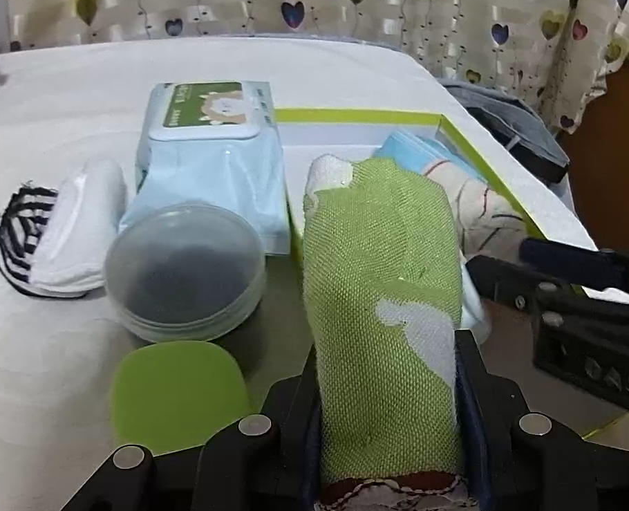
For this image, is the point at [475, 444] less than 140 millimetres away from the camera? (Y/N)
Y
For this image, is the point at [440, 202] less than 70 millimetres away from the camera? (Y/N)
N
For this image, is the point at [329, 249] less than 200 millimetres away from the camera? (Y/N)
Y
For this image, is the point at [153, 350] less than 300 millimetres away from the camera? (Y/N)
Y
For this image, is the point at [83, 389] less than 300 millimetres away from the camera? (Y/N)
Y
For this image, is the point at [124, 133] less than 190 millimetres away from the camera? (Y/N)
N
